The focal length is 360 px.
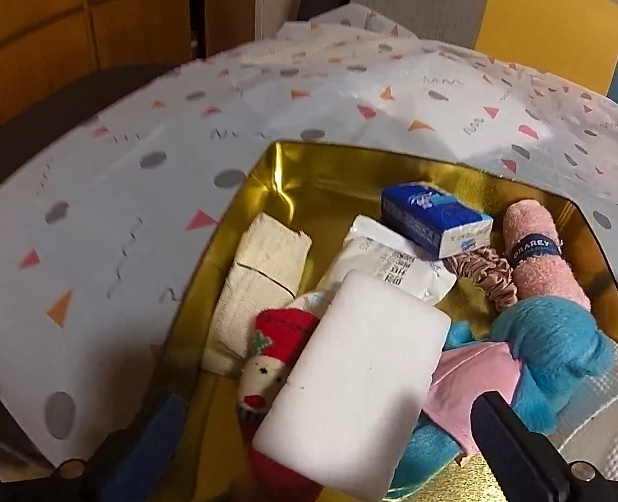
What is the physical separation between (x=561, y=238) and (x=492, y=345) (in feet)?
0.583

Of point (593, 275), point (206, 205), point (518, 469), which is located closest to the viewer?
point (518, 469)

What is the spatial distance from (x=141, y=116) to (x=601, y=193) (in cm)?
66.5

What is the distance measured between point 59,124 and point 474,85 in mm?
675

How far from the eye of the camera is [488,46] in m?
0.758

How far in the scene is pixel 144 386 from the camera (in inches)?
7.59

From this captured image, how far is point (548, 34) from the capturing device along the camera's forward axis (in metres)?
0.656

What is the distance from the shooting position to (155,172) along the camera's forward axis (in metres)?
0.349

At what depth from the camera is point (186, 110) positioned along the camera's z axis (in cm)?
44.7

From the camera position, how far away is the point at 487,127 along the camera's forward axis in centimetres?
44.3

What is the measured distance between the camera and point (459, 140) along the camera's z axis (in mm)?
396

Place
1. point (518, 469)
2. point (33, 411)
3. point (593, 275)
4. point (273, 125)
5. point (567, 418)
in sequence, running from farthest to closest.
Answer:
point (273, 125) > point (593, 275) > point (33, 411) > point (567, 418) > point (518, 469)

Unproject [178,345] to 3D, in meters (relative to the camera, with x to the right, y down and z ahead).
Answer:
(-0.065, 0.046, 0.167)

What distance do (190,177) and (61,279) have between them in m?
0.157

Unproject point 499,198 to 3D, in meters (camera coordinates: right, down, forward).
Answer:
(0.165, -0.049, 0.285)

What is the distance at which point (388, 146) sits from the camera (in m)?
0.373

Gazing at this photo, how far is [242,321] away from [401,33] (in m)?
0.916

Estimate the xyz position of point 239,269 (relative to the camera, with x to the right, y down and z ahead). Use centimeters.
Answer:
(-4.2, 1.1, 21.7)

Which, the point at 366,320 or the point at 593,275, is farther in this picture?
the point at 593,275

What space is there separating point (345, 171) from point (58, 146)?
409mm

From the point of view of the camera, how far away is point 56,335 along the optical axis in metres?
0.211

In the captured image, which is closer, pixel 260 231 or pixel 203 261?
pixel 203 261
